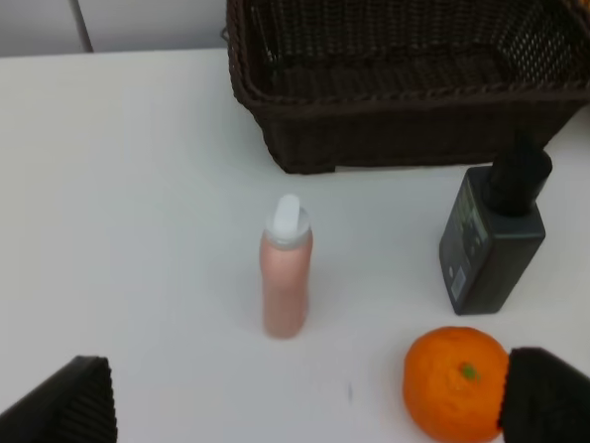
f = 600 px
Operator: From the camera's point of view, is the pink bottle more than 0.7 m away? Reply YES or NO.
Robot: NO
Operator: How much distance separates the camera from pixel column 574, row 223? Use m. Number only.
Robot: 0.491
